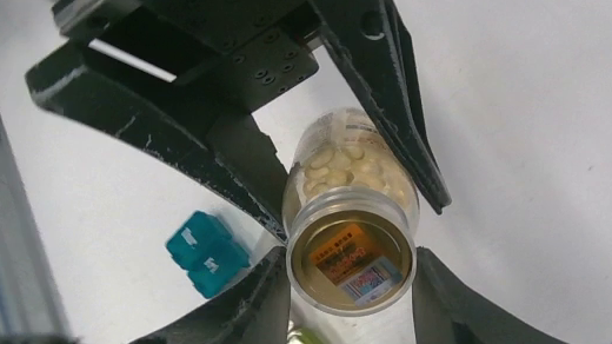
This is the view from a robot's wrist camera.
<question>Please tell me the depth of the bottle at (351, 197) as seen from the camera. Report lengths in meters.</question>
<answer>0.138 meters.</answer>
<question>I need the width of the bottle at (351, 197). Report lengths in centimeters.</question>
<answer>4.9 centimeters.</answer>
